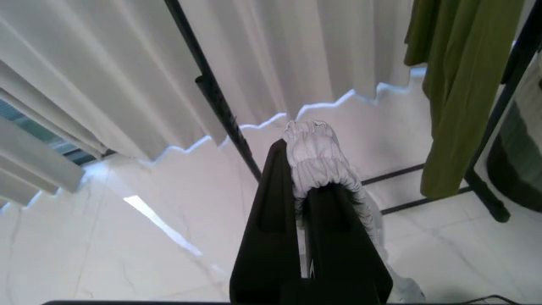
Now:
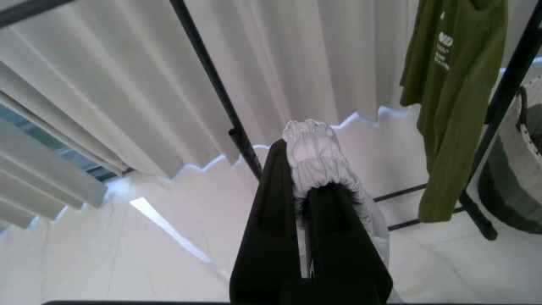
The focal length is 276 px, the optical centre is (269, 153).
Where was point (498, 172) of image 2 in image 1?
[512, 145]
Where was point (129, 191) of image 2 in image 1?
[109, 174]
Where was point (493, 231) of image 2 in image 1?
[505, 213]
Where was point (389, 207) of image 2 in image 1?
[388, 189]
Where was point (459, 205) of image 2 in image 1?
[465, 184]
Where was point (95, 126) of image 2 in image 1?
[66, 101]
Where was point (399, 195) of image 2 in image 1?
[398, 175]
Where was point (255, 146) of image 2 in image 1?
[243, 126]
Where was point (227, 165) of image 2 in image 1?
[213, 146]
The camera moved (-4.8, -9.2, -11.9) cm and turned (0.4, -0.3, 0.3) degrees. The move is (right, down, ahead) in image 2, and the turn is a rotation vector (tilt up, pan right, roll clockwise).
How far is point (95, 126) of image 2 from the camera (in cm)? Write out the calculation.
Same point in image 1: (66, 101)
Lens distortion: small
Without the rotation = (66, 101) rotated by (-0.4, 0.3, -0.3) degrees = (68, 104)
Parallax in x = 68 − 95 = -27 px
Pixels from centre = 68 − 269 = -201 px
Depth = (focal length × move right − pixels from centre × move ahead) ÷ parallax = (276 × (-4.8) − (-201) × (-11.9)) ÷ (-27) = (-1324.8 − 2391.9) ÷ (-27) = -3716.7 ÷ (-27) = 137.7 cm
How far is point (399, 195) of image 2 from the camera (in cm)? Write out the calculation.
Same point in image 1: (398, 175)
Lens distortion: small
Without the rotation = (398, 175) rotated by (-0.4, 0.3, -0.3) degrees = (400, 176)
Parallax in y = 176 − 195 = -19 px
Pixels from centre = 176 − 153 = 23 px
Depth = (focal length × move down − pixels from centre × move ahead) ÷ parallax = (276 × (-9.2) − 23 × (-11.9)) ÷ (-19) = (-2539.2 − (-273.7)) ÷ (-19) = -2265.5 ÷ (-19) = 119.2 cm
